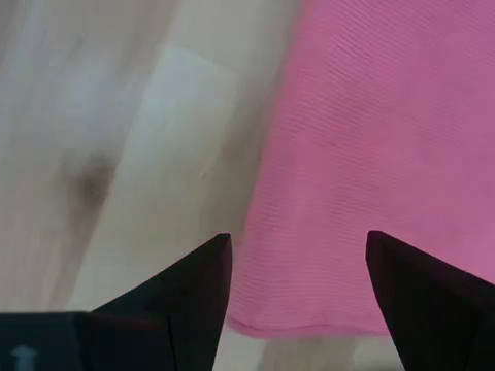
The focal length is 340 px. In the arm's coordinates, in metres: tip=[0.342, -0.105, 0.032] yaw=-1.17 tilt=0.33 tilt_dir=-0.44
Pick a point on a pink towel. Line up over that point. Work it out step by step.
Pink towel: pixel (434, 101)
Spot straight below the gripper: (269, 222)
Gap right in the picture: about 0.077 m
Gap up in the picture: about 0.053 m
Picture right, in the arm's axes = (cos(yaw), sin(yaw)) = (cos(-1.17), sin(-1.17)) = (0.390, -0.921)
Picture up, in the arm's axes = (-sin(yaw), cos(yaw)) = (0.921, 0.390)
Move = gap right * picture right + gap up * picture up = 0.077 * (0.390, -0.921) + 0.053 * (0.921, 0.390) = (0.079, -0.050) m
Target = tip + move = (0.342, -0.105) + (0.079, -0.050) = (0.421, -0.155) m
Distance to move = sqrt(0.079^2 + (-0.050)^2) = 0.093 m
Lined up already (within 0.02 m)? 0.093 >= 0.02, so no
